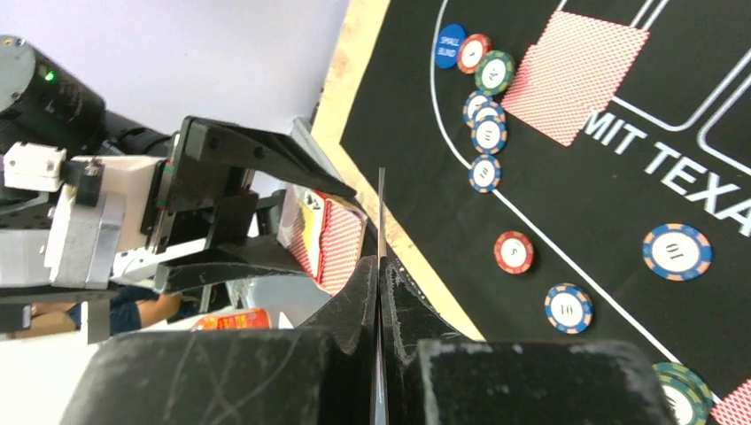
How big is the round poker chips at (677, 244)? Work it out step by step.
Real span: about 4.0 cm
Endpoints: (677, 223), (677, 281)
Span in the image = 281 - 223 = 58 px
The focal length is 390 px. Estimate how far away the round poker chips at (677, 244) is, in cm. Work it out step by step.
Depth = focal length * real span / span in the image = 390 * 4.0 / 58 = 26.9 cm
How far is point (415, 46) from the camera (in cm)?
49.0
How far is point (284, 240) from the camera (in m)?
0.321
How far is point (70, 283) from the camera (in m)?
0.186
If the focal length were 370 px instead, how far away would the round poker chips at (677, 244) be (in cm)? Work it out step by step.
Depth = focal length * real span / span in the image = 370 * 4.0 / 58 = 25.5 cm
